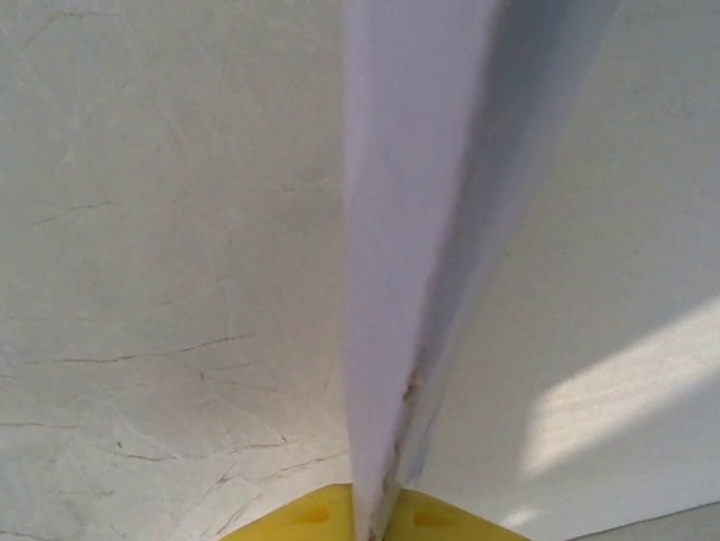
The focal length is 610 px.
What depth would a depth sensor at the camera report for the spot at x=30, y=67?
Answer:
Estimated at 13.3cm.
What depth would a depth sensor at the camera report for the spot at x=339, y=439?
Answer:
Estimated at 14.2cm.
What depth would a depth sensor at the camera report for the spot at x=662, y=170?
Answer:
Estimated at 15.0cm.
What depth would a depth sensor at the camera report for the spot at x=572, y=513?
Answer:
Estimated at 14.7cm.
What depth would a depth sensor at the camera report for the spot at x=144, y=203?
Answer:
Estimated at 13.6cm.
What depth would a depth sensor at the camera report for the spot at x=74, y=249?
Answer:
Estimated at 13.5cm.
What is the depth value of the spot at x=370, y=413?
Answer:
I'd estimate 14.1cm.
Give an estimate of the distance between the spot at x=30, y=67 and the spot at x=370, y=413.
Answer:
Somewhere around 10.7cm.
